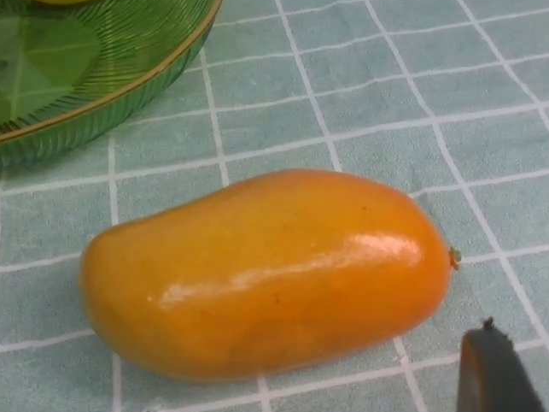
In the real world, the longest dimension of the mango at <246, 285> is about 4.4 inches.
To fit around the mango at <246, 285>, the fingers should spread 2.4 inches.
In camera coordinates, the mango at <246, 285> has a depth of 8.9 inches.
